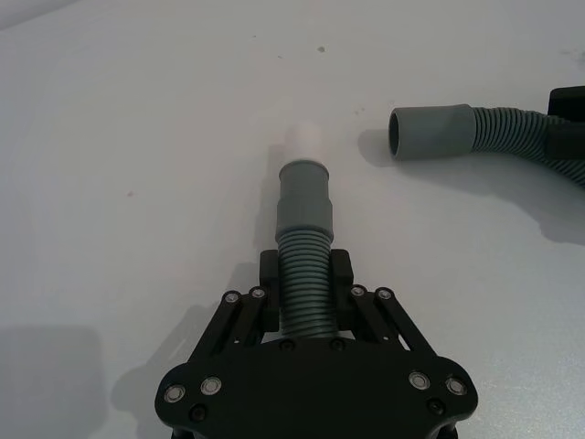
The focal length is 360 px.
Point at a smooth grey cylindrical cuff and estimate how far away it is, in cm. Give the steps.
Position in the image: (303, 197)
Edges: (279, 200), (330, 201)
Apparent span = √((330 - 279)² + (201 - 200)²) = 51 px
Physical span ≈ 2.2 cm
Distance = focal length · physical span / apparent span = 360 · 2.2 / 51 = 15.5 cm
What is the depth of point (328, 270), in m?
0.142
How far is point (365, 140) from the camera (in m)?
0.180
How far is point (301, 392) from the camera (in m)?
0.084
